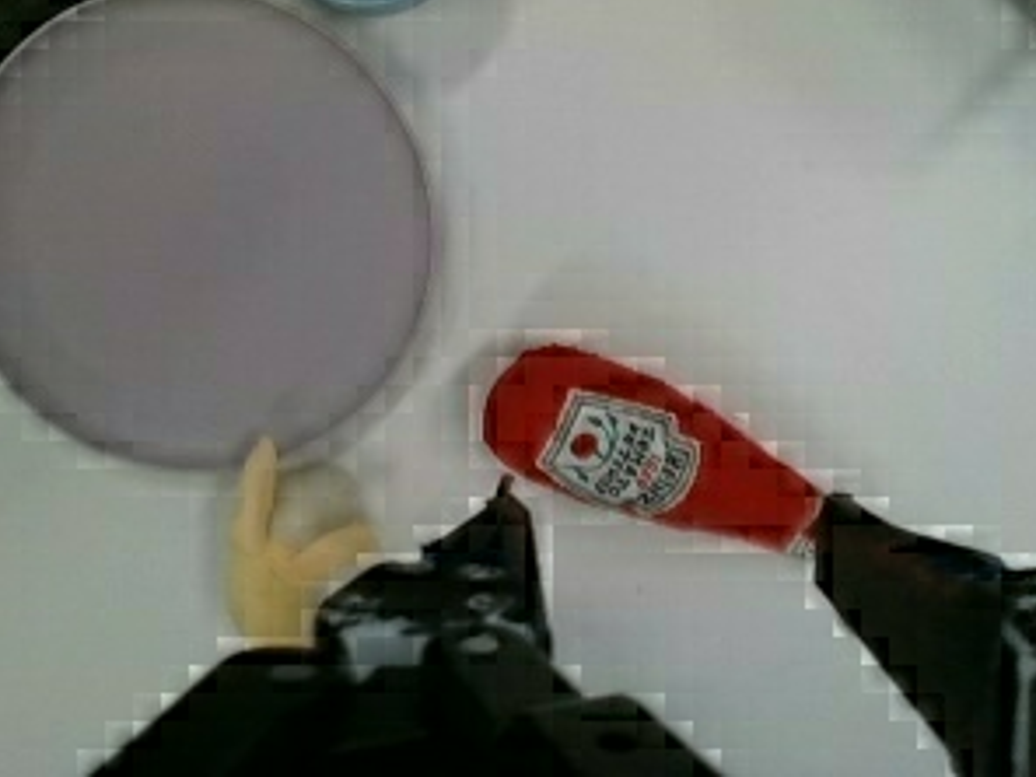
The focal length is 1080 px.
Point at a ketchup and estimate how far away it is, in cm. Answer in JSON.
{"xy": [596, 432], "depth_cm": 53.6}
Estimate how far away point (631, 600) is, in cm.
55.8
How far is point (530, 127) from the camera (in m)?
0.57
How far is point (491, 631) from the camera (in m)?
0.12
